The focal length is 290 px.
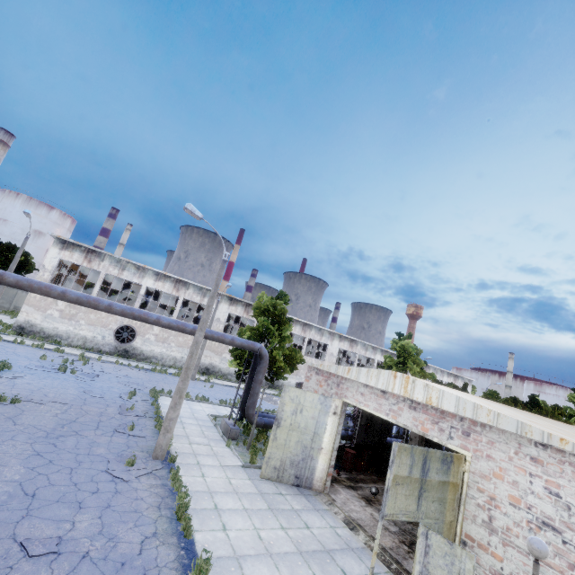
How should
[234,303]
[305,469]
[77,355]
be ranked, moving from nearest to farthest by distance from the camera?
1. [305,469]
2. [77,355]
3. [234,303]

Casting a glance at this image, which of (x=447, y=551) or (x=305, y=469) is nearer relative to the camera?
(x=447, y=551)

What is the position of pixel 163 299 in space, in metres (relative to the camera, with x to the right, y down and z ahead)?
(-20.07, 1.97, 46.72)

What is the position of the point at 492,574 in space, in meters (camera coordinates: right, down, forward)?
(4.95, 6.91, 6.93)

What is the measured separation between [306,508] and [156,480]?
561 cm

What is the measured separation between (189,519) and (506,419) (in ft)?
29.3

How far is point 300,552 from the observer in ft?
27.5

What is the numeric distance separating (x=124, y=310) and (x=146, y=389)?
9.94m

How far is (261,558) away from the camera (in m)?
7.71

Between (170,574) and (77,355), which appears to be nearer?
(170,574)

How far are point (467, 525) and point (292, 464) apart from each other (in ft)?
21.7

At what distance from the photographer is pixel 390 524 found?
11.3 meters

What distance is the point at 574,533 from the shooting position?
607 cm

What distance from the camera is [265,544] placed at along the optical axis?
8266 mm

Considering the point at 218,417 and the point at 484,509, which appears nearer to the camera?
the point at 484,509

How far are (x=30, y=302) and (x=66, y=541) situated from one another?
28580 mm

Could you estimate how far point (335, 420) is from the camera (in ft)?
42.2

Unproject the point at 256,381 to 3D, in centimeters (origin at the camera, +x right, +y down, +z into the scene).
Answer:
(-181, 550, 1683)

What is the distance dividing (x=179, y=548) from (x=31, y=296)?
29924 mm

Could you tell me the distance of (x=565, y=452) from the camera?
658 centimetres

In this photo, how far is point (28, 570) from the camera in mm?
5633

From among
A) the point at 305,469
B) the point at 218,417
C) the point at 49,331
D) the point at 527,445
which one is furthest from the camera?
the point at 49,331

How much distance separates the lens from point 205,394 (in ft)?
80.7
